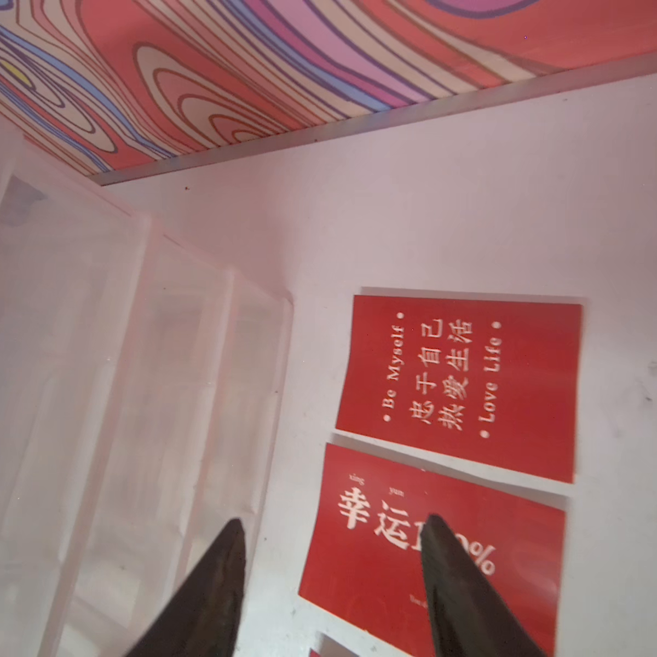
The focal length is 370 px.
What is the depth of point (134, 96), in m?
0.410
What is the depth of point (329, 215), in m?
0.322
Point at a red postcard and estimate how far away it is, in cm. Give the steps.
Position in the image: (462, 373)
Opposite edges: (345, 381), (576, 393)
Apparent size = √((576 − 345)² + (393 − 381)²) = 231 px
Actual size ≈ 14.5 cm
Distance = focal length × actual size / apparent size = 370 × 14.5 / 231 = 23.2 cm
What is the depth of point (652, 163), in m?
0.221
